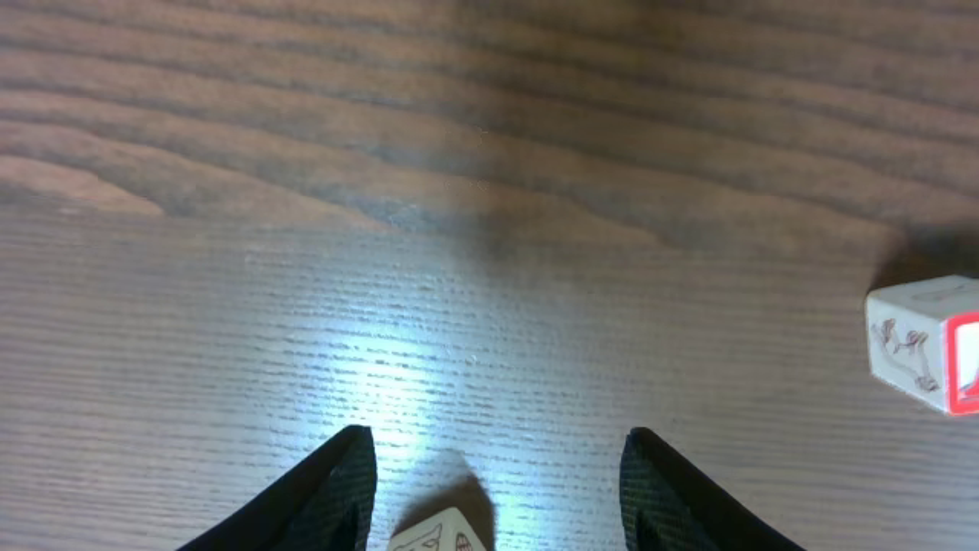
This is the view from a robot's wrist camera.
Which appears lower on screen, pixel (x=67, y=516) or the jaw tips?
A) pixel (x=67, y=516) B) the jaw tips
A
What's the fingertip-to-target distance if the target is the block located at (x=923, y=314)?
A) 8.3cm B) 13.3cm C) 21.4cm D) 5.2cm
B
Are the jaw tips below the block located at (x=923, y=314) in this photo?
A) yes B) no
A
